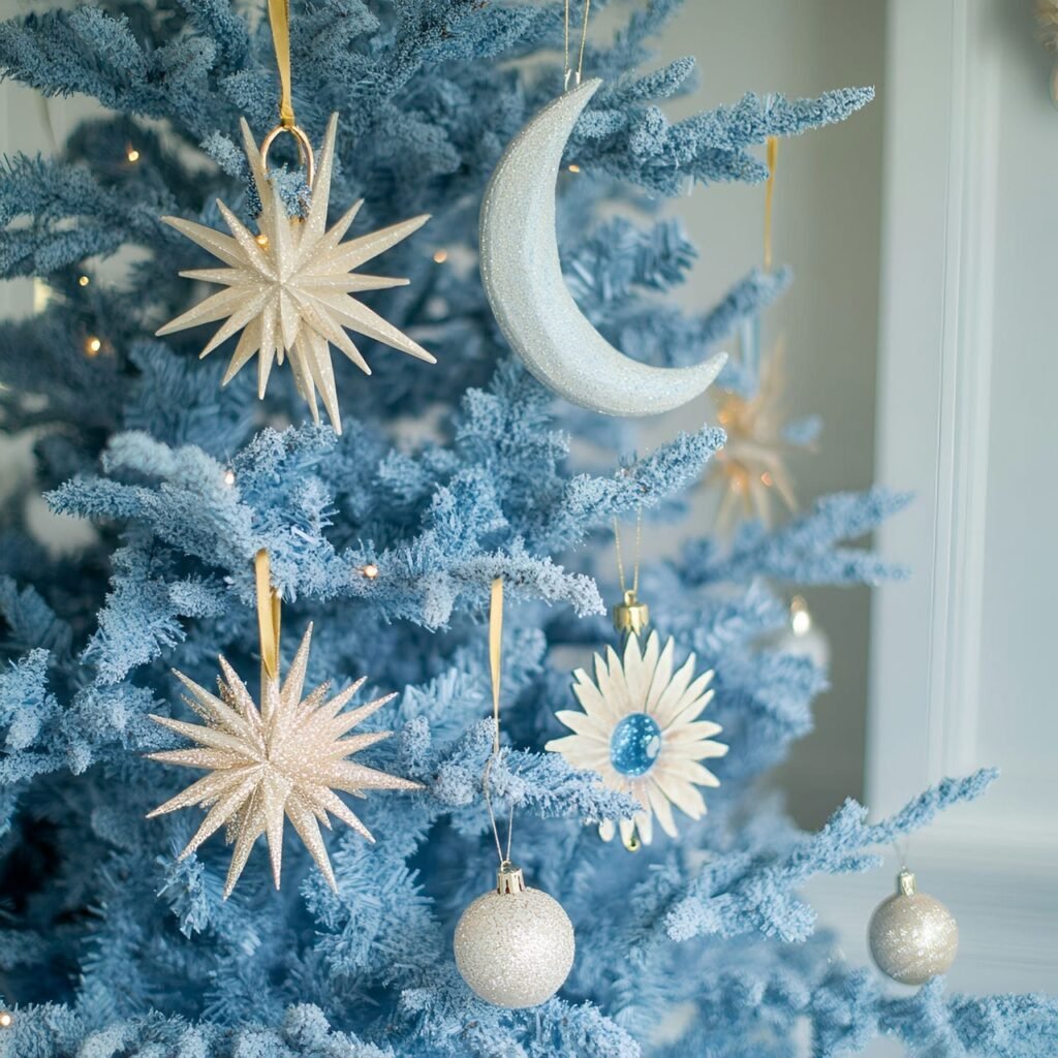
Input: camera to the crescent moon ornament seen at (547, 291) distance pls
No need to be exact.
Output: Roughly 838mm.
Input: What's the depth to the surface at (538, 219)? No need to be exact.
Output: Roughly 831mm.
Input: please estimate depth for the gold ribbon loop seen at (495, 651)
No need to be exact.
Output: Roughly 843mm.
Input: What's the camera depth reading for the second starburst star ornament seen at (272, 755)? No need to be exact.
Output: Roughly 793mm.
